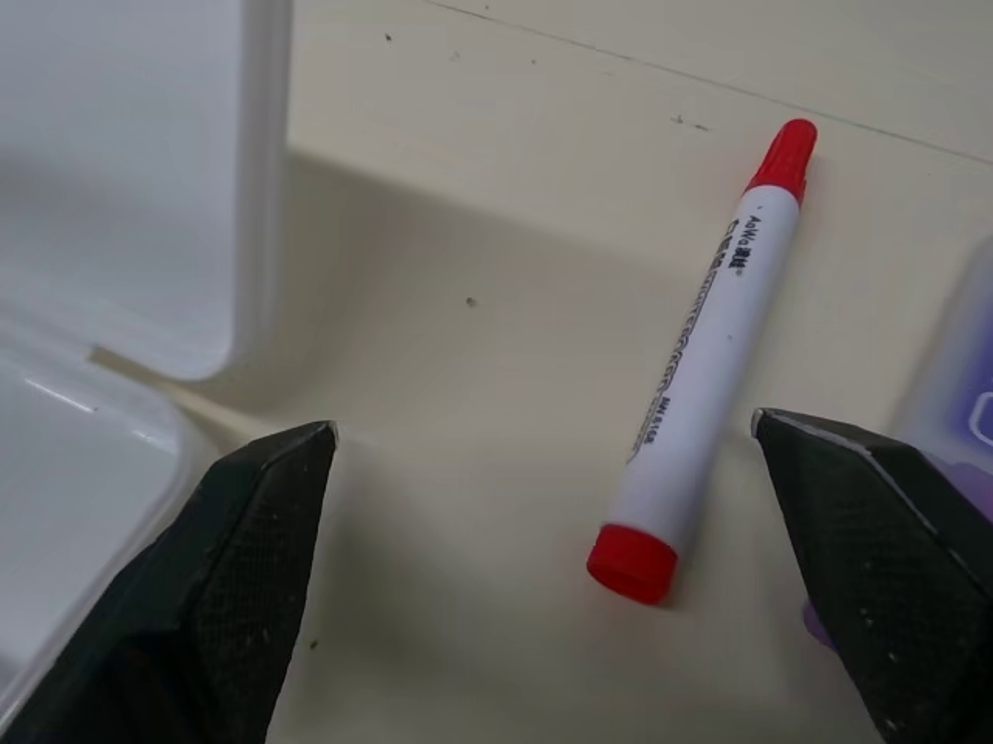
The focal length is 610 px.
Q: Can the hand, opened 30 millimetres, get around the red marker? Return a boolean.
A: True
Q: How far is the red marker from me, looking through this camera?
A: Close to 101 millimetres.
